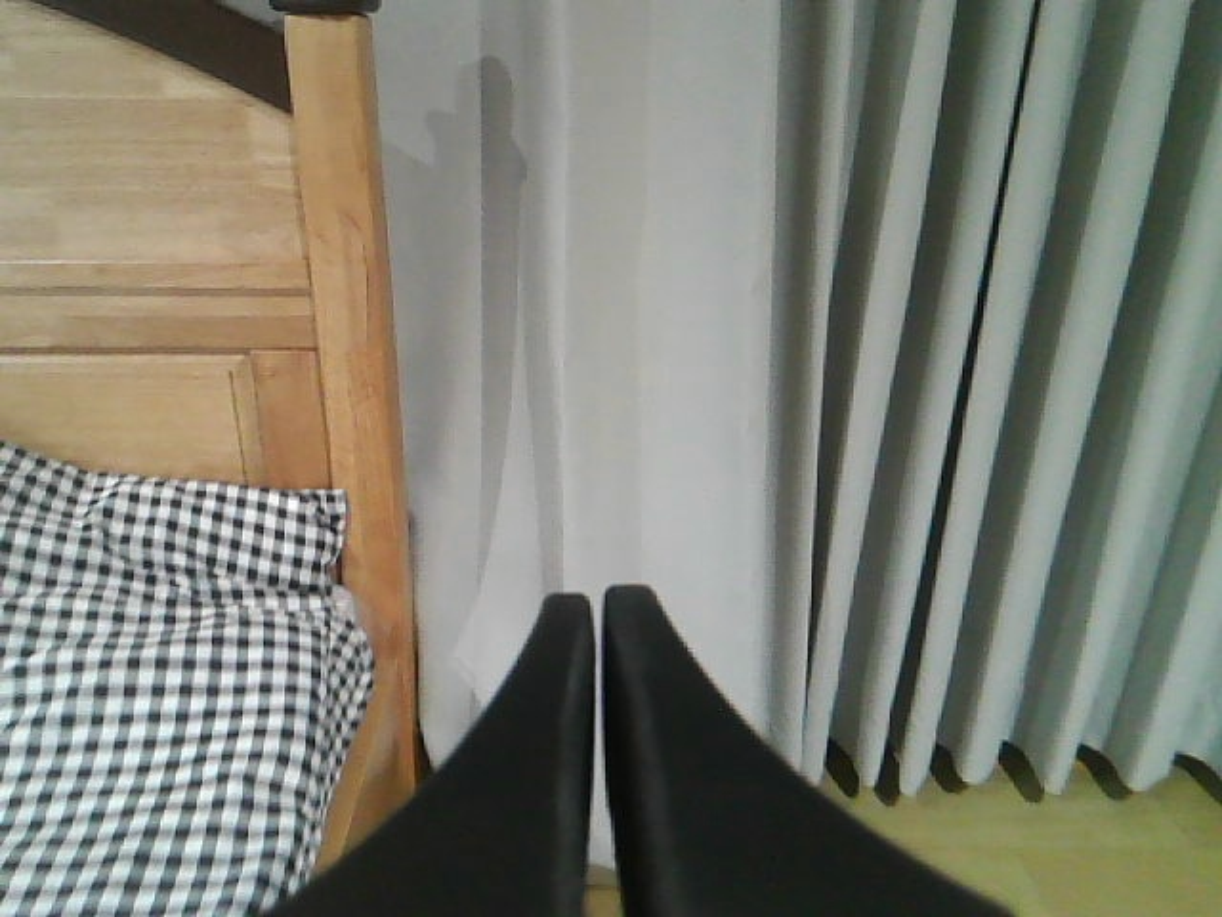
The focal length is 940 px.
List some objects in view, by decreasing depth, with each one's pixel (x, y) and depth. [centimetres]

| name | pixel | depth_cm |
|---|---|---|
| white curtain | [881, 341] | 107.6 |
| wooden bed | [195, 283] | 85.2 |
| black and white checkered bedding | [186, 681] | 73.0 |

